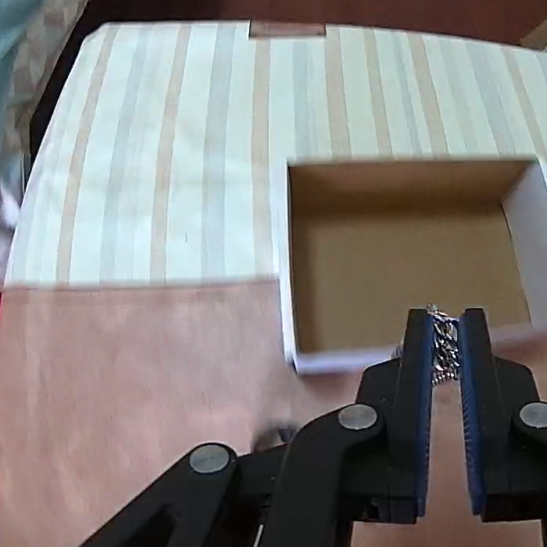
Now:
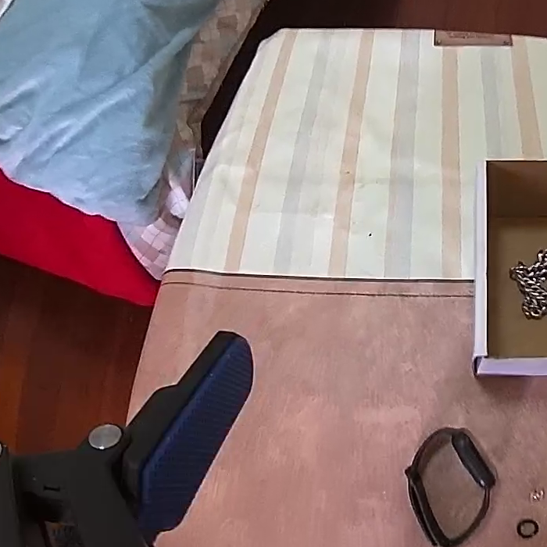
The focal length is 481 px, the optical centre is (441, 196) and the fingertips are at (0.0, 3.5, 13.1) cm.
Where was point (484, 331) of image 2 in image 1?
[292, 330]
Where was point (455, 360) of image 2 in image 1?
[276, 356]
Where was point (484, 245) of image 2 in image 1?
[286, 248]
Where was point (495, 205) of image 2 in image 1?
[301, 206]
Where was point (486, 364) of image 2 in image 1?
[299, 360]
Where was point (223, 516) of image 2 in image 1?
[90, 525]
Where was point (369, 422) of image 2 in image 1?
[204, 421]
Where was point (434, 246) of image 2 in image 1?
[246, 246]
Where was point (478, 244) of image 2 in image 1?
[282, 247]
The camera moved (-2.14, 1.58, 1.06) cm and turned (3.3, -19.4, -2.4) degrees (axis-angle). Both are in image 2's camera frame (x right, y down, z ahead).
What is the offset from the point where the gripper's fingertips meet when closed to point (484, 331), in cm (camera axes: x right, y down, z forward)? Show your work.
Same point in image 1: (292, 330)
Lens distortion: too large to triangulate
Estimated depth ≈ 23.8 cm
Right of the camera ≈ 2.2 cm
Down from the camera ≈ 6.9 cm
From the fingertips = (right, down, depth) − fingertips = (2.2, 6.9, 23.8) − (0.0, 3.5, 13.1) = (2.2, 3.4, 10.7) cm
Between the fingers? no
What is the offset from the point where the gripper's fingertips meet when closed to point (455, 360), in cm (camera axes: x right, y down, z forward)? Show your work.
Same point in image 1: (276, 356)
Lens distortion: too large to triangulate
Estimated depth ≈ 30.0 cm
Right of the camera ≈ 0.9 cm
Down from the camera ≈ 10.6 cm
From the fingertips = (right, down, depth) − fingertips = (0.9, 10.6, 30.0) − (0.0, 3.5, 13.1) = (0.9, 7.1, 16.9) cm
Between the fingers? no
